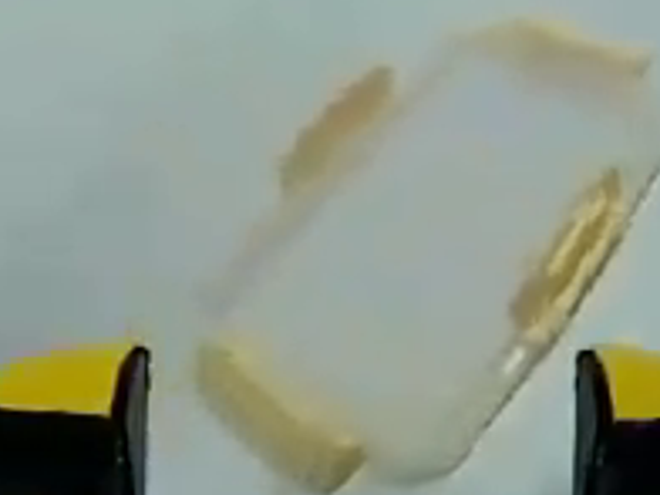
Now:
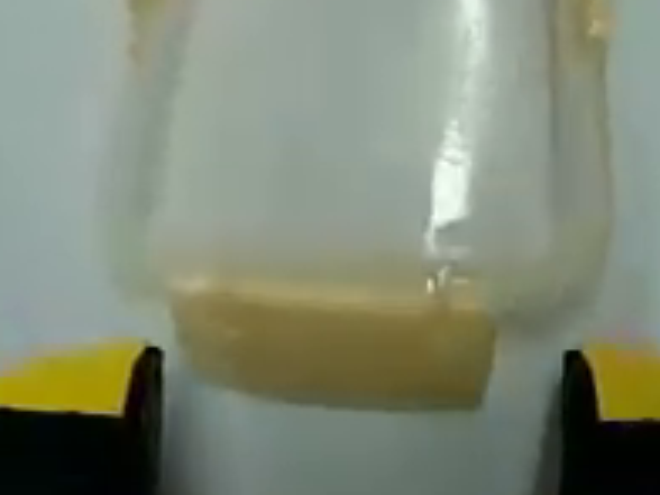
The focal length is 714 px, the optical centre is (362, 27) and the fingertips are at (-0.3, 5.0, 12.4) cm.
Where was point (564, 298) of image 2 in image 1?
[421, 471]
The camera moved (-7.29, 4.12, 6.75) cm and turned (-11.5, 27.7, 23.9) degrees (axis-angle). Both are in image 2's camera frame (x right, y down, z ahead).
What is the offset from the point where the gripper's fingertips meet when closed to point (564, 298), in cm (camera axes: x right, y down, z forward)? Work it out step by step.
Same point in image 1: (421, 471)
Lens distortion: too large to triangulate
Estimated depth ~ 13.6 cm
Right of the camera ~ 4.2 cm
Down from the camera ~ 5.6 cm
From the fingertips = (right, down, depth) - fingertips = (4.2, 5.6, 13.6) - (-0.3, 5.0, 12.4) = (4.5, 0.6, 1.2) cm
If I closed now, would that point be between the fingertips? maybe
